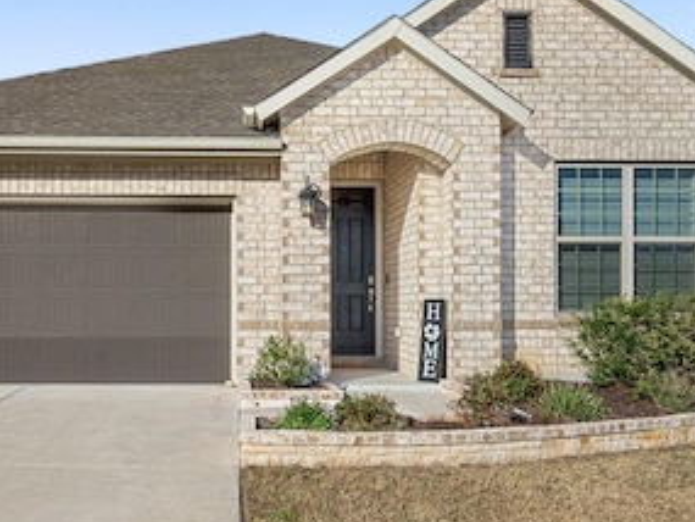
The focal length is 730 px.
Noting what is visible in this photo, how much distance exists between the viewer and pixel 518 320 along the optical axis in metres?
10.3

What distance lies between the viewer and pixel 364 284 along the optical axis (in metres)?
11.7

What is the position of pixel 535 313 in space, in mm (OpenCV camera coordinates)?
(2519, 734, 10299)

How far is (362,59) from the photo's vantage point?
9.32m

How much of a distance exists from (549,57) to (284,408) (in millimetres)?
6539

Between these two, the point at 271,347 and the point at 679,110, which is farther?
the point at 679,110

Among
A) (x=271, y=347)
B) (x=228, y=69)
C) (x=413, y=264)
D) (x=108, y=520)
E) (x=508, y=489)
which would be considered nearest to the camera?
(x=108, y=520)

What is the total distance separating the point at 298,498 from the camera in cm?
492

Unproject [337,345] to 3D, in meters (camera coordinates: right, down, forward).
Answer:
(-0.20, 1.36, 11.66)

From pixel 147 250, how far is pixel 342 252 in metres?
3.29

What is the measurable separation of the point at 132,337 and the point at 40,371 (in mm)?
1341

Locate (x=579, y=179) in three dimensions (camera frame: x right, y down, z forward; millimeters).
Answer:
(3146, -1111, 10571)

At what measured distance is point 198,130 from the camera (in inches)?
373

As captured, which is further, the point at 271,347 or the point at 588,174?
the point at 588,174

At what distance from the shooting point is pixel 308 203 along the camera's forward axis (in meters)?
9.21

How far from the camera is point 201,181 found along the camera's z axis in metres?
9.58

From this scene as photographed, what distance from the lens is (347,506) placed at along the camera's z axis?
191 inches

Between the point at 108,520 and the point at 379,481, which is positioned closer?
the point at 108,520

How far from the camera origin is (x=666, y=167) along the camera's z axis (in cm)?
1074

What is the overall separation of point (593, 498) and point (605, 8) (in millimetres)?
7674

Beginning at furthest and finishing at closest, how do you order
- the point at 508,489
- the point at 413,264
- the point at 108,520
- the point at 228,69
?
the point at 228,69, the point at 413,264, the point at 508,489, the point at 108,520

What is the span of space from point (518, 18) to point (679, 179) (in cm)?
317

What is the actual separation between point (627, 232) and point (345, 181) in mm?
4094
